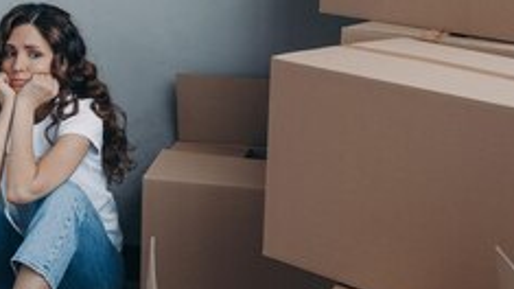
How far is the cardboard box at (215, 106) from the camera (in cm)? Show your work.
Edge pixels: (174, 110), (267, 110)
Actual span ≈ 19.3 cm
Span in the image = 267 − 174 = 93 px
Focal length ≈ 1490 px
Distance from the camera = focal length × actual span / span in the image = 1490 × 19.3 / 93 = 309.2 cm
